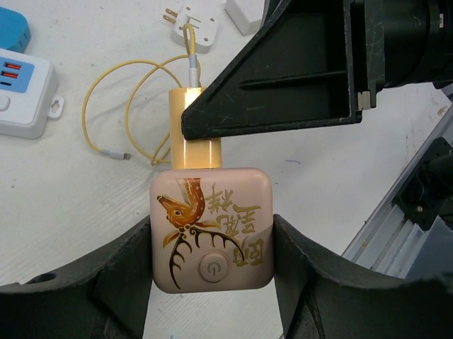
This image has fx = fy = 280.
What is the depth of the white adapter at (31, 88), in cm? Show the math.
Real size ≈ 8.0 cm
Endpoints: (31, 56), (31, 138)
Size in the image = 138 - 56 = 82 px
Distance from the camera = focal length * real size / size in the image = 280 * 8.0 / 82 = 27.3 cm
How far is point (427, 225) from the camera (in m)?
0.42
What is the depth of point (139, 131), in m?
0.32
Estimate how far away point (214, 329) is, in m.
0.28
